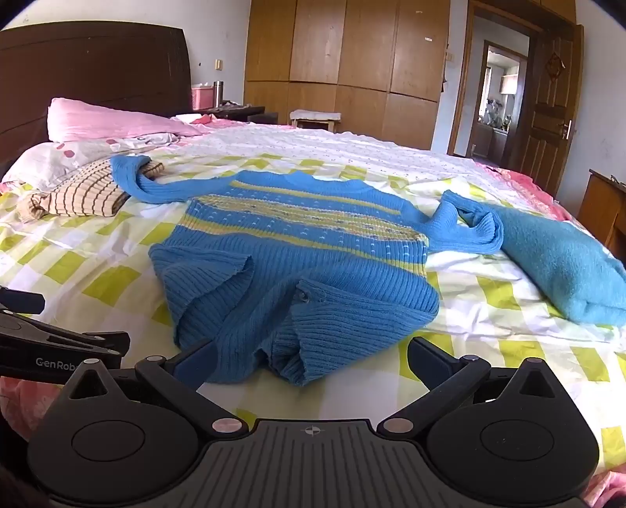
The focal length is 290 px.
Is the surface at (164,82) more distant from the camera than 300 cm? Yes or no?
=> No
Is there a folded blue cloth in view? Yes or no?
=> Yes
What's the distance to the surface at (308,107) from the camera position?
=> 218.4 cm
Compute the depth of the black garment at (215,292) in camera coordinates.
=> No black garment visible
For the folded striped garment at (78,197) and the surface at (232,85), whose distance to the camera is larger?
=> The surface at (232,85)
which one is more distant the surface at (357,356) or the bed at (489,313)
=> The bed at (489,313)
